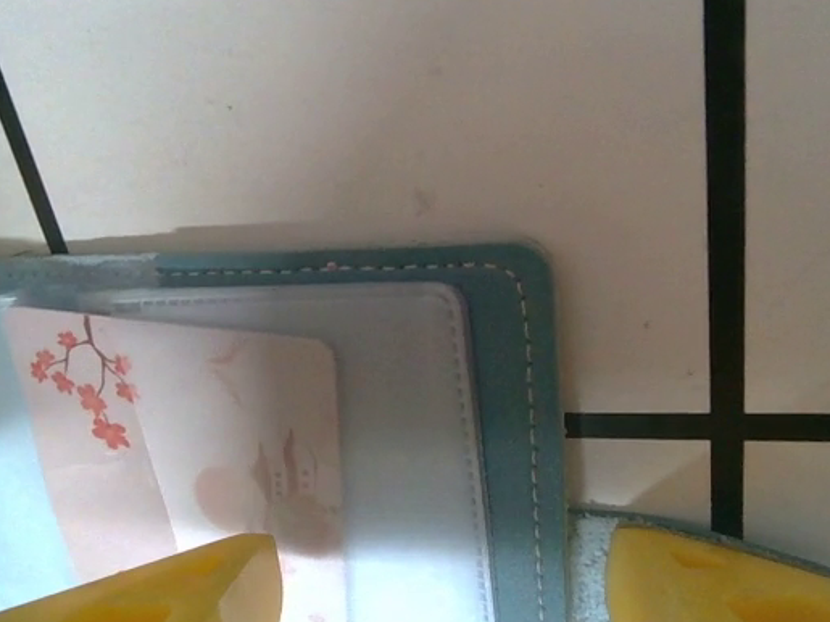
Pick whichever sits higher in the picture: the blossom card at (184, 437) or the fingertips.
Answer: The blossom card at (184, 437).
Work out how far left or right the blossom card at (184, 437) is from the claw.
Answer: Left: 0.042 meters.
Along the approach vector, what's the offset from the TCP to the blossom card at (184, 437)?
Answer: About 0.016 meters.
